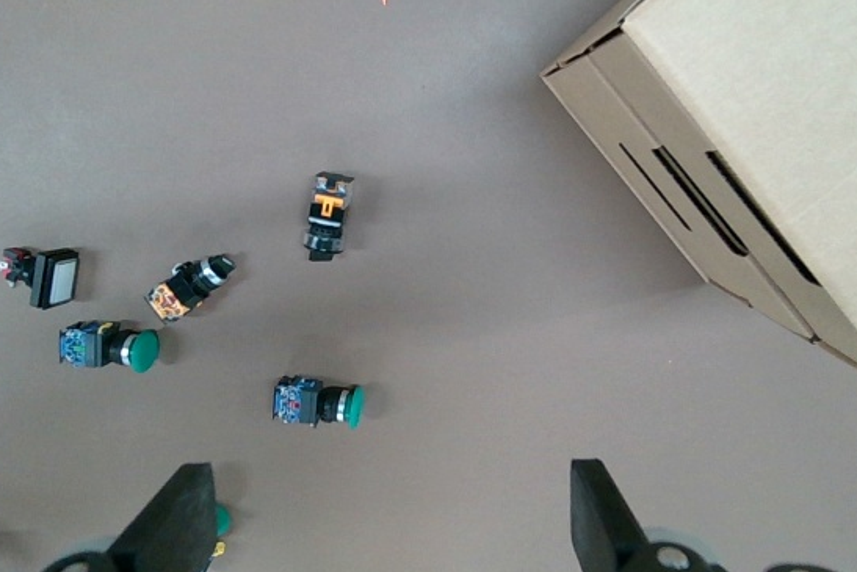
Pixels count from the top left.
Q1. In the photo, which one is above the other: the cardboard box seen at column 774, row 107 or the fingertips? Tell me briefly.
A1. The cardboard box seen at column 774, row 107 appears above the fingertips in the photo.

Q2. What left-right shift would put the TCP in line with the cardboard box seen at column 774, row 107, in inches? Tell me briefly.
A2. Roughly 6.6in right.

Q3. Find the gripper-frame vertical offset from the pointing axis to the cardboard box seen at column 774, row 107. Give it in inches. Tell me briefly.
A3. Move 4.4in up.

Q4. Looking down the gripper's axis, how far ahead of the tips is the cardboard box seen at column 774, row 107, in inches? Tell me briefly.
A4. It's 4.9in.

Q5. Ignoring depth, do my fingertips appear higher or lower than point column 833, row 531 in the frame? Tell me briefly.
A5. In the frame, the fingertips appear higher than point column 833, row 531.

